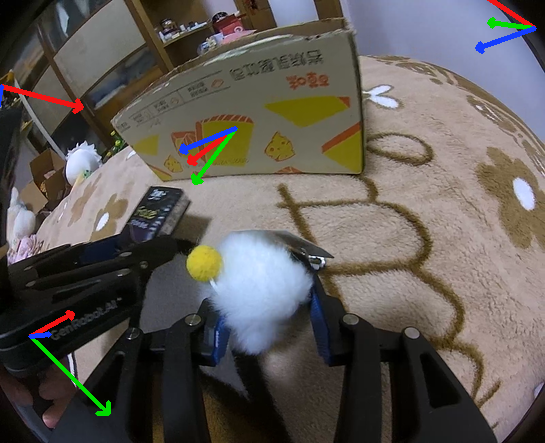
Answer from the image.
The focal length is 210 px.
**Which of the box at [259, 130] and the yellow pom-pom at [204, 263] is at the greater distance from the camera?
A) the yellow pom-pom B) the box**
B

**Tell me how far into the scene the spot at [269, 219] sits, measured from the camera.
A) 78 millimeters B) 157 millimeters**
B

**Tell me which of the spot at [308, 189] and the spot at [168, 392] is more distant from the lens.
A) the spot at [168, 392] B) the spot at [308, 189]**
B

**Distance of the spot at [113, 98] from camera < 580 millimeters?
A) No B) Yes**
A

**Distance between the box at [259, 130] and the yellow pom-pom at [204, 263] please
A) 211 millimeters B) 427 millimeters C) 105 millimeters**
C

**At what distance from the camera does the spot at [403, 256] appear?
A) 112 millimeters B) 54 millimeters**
A

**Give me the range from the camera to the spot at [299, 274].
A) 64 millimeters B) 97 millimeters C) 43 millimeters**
B

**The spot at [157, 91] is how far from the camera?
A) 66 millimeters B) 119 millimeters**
B

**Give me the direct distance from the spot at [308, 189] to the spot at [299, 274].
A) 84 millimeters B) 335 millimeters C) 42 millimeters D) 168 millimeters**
A

